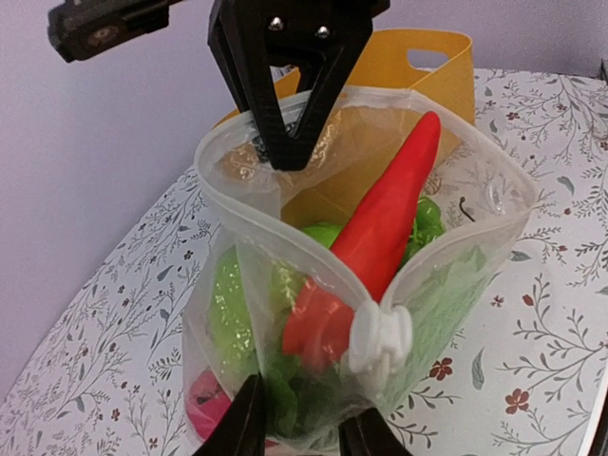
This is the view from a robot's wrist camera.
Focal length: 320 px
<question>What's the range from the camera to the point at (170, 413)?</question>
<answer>26.9 cm.</answer>
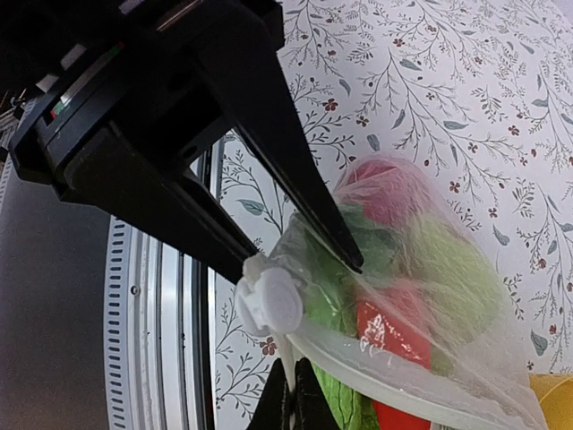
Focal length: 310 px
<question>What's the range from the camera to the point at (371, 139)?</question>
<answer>33.8 cm.</answer>
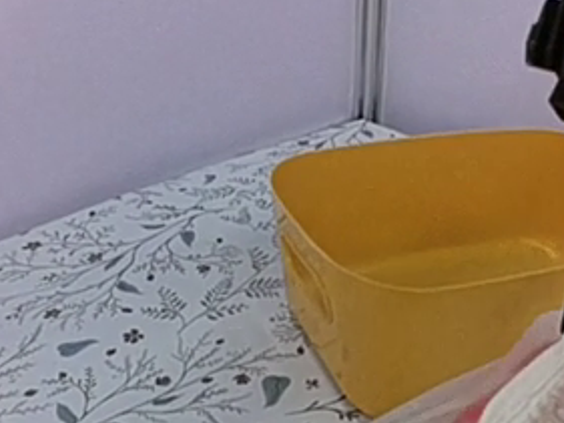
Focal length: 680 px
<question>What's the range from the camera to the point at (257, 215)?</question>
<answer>68.8 cm.</answer>
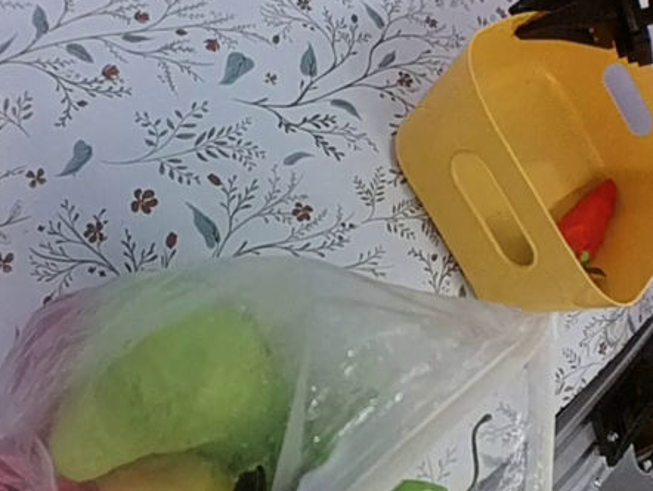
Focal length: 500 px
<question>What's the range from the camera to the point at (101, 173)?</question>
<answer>28.1 cm.</answer>
